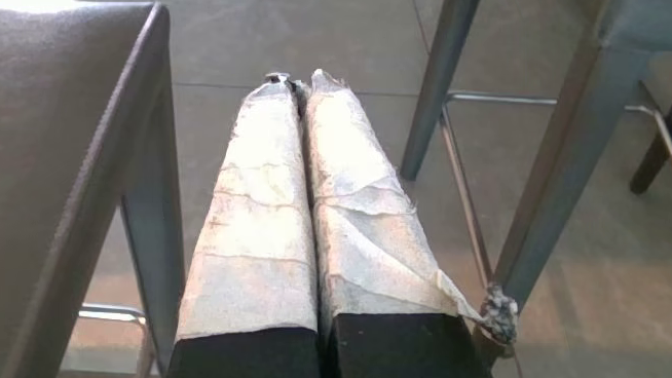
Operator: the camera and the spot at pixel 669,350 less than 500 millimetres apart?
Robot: No
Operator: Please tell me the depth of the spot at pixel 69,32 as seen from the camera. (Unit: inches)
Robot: Roughly 14.1 inches
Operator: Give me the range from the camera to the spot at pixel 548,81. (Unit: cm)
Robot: Roughly 139.6 centimetres
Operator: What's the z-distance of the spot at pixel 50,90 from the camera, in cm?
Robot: Roughly 32.4 centimetres
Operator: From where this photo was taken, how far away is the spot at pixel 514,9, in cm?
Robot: Roughly 156.3 centimetres
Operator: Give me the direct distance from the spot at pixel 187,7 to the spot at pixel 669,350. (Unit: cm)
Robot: Roughly 107.4 centimetres
